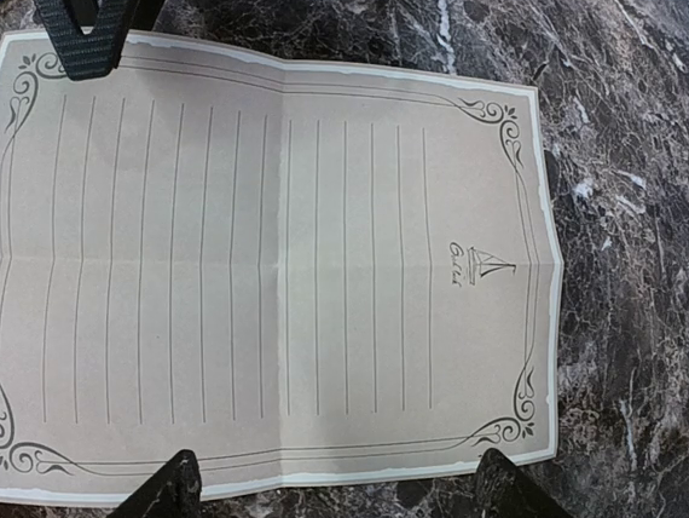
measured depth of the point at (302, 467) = 160 mm.
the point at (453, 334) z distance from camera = 173 mm.
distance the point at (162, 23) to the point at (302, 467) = 227 mm.
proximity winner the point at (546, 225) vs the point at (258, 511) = The point at (258, 511).
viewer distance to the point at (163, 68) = 147 mm.
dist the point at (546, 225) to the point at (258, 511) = 187 mm.
